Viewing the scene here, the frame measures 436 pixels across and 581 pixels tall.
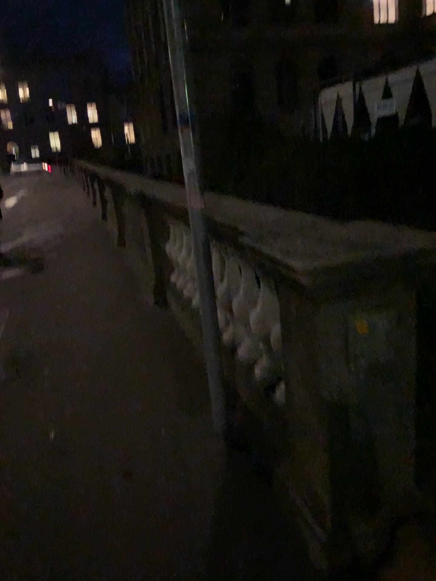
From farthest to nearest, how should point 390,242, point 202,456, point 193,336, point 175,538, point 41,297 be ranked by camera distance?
point 41,297
point 193,336
point 202,456
point 175,538
point 390,242

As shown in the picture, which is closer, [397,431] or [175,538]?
[397,431]

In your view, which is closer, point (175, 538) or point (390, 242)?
point (390, 242)

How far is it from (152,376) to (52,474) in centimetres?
92

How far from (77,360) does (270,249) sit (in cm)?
232

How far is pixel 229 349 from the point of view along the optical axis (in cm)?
284

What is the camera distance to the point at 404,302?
153 cm

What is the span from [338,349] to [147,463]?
117 centimetres

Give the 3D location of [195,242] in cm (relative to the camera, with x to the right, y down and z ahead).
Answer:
(-9, -17, 203)

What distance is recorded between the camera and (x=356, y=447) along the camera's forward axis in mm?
1592

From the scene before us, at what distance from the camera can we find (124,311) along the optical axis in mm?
4266

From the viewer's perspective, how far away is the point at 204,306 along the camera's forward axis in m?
2.12

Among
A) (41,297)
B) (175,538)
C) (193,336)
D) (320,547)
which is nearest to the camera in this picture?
(320,547)

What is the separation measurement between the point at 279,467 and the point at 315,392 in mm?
432

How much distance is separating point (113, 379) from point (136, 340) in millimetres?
592

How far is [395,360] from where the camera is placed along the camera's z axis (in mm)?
1581

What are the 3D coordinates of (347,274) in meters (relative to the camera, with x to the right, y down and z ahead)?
(0.38, -0.03, 1.42)

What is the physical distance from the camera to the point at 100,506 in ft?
6.49

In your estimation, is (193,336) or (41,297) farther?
(41,297)

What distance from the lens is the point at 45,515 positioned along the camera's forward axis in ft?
6.44

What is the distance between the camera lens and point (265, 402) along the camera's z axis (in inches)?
90.6

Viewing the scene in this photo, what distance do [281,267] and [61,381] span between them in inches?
79.7

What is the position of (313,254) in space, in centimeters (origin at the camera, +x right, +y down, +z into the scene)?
(26, -8, 132)
